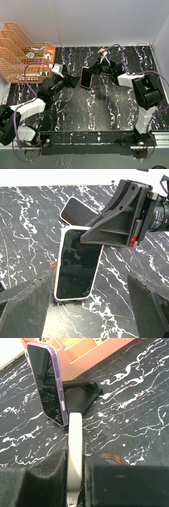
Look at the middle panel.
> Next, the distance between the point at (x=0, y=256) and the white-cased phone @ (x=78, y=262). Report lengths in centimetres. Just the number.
17.6
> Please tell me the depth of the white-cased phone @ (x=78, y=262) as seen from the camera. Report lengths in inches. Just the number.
10.7
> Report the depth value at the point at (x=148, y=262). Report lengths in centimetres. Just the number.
49.1
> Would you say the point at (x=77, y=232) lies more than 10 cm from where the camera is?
yes
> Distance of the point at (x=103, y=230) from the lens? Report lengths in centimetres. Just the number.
24.5
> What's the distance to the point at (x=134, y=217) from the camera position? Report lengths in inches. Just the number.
9.1
